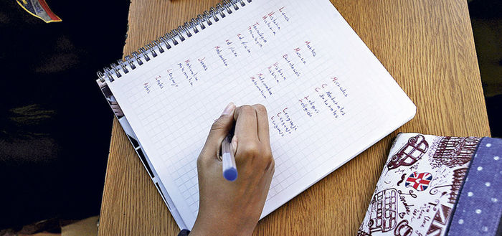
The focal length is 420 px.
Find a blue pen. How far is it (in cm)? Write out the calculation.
Pixel: (229, 159)
Opposite edges: (226, 135), (231, 181)
Apparent span = sqrt((231 - 226)^2 + (181 - 135)^2) = 46 px
Physical span ≈ 4.5 cm
Depth = focal length * physical span / apparent span = 420 * 4.5 / 46 = 41.1 cm
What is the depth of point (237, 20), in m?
0.579
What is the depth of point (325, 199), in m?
0.527
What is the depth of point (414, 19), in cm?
59.3
